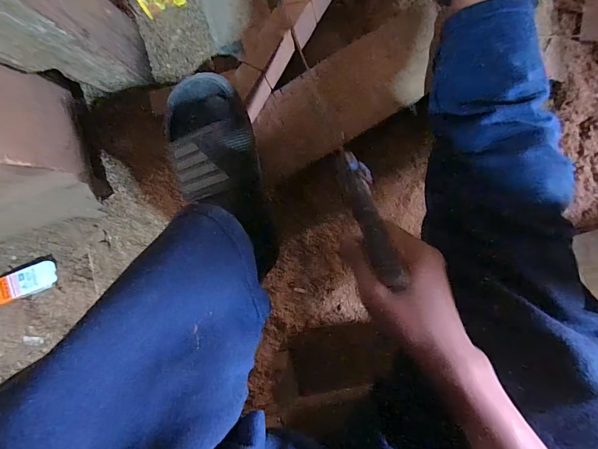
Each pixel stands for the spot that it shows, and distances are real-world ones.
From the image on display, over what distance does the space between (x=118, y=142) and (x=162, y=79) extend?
12.3 centimetres

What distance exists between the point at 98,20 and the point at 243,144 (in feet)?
0.77

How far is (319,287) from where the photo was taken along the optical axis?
0.59 m

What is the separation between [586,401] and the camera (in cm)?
32.3

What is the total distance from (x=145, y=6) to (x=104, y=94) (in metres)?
0.15

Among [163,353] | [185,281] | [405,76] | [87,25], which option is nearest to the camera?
[163,353]

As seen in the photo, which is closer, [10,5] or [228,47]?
[10,5]

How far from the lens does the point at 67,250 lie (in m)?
0.60

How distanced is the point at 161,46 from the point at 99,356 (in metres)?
0.52

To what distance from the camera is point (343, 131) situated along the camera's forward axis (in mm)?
525

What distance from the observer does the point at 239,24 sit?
1.663 ft

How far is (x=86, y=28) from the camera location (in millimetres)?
402

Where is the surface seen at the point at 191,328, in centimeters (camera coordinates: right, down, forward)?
(-6.9, 6.7, 23.7)

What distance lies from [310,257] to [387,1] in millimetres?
397

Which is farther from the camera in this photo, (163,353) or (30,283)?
(30,283)

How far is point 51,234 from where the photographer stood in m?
0.58

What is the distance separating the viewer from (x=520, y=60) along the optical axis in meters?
0.41

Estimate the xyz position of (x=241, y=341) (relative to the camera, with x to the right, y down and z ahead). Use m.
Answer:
(-0.044, 0.088, 0.284)

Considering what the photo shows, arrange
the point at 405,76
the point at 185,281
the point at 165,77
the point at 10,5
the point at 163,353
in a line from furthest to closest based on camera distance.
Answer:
the point at 165,77, the point at 405,76, the point at 10,5, the point at 185,281, the point at 163,353

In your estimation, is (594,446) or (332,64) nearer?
(594,446)

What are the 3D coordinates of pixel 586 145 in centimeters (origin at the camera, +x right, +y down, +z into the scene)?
(40.9, -11.4, 56.1)

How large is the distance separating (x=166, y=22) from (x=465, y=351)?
58.0 cm

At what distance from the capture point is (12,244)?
1.936 ft
